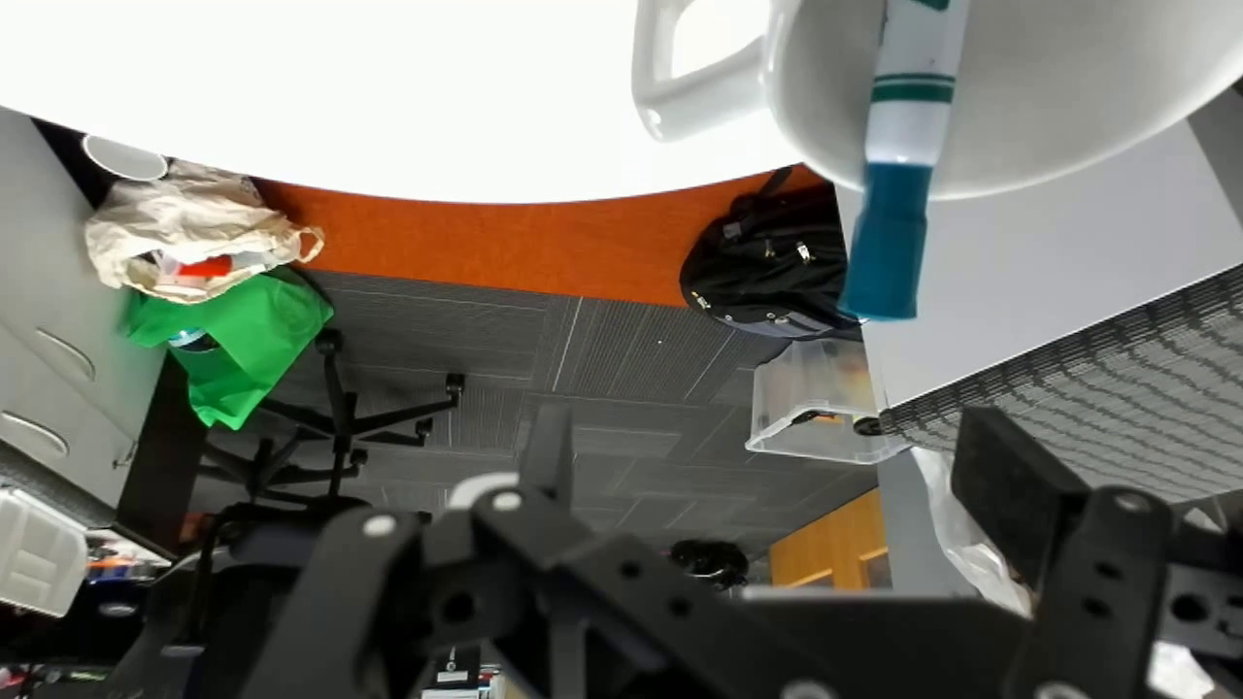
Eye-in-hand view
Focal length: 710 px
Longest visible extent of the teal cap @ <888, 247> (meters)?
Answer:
Maybe 0.034 m.
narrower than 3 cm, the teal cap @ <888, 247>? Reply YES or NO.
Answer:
YES.
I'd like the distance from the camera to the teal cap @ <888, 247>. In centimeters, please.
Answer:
It's roughly 15.5 cm from the lens.
